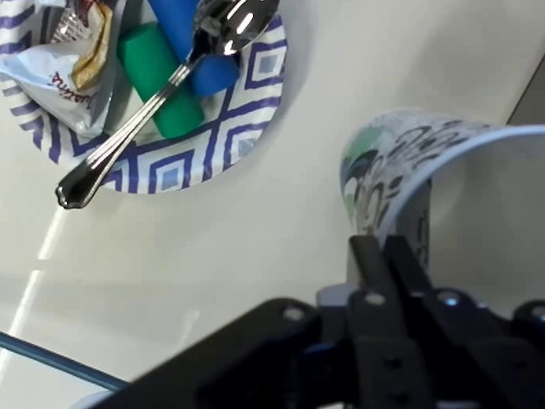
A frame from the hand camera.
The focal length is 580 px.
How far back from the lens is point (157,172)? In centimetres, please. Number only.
34.2
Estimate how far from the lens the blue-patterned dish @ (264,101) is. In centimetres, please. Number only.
33.4
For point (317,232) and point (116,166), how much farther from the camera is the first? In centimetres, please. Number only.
9.6
